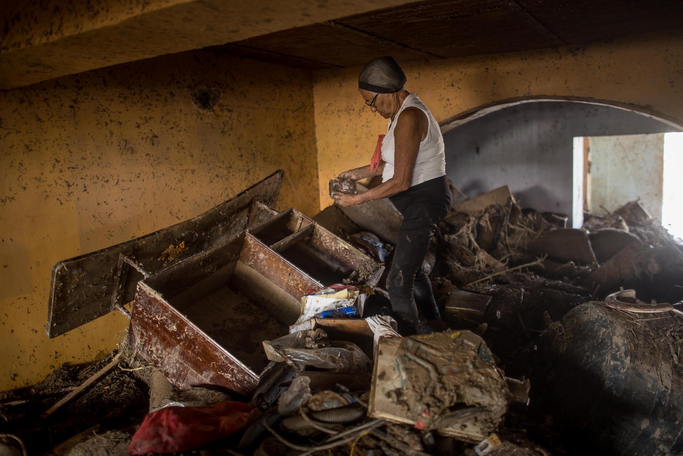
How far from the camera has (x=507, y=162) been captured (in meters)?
6.57

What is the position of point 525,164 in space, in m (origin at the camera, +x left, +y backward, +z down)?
(-2.76, -6.46, -0.95)

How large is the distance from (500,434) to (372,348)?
0.92m

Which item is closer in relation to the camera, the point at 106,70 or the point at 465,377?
the point at 465,377

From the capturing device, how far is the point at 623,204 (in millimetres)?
7668

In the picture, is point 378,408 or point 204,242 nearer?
point 378,408

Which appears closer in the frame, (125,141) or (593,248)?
(125,141)

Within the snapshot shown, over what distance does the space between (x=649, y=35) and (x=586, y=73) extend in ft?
1.54

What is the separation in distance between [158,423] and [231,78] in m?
3.30

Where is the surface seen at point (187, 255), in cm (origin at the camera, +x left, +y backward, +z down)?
(109, -307, 19)

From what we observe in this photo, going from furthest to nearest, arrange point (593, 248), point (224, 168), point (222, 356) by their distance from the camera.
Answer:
point (593, 248)
point (224, 168)
point (222, 356)

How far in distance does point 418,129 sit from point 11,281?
291 centimetres

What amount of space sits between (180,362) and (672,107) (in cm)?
387

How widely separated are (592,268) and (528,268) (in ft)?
2.12

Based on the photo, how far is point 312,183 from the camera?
5.36 metres

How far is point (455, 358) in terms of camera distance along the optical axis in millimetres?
1750

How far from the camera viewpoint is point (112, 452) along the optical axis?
206cm

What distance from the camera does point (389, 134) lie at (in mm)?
2607

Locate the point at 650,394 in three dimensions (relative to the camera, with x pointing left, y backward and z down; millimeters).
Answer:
(-1545, -2154, 832)

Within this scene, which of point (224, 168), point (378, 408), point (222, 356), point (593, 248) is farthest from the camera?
point (593, 248)

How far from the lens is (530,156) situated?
639cm

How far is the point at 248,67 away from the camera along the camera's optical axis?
14.4 ft

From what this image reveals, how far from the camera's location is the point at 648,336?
7.47ft
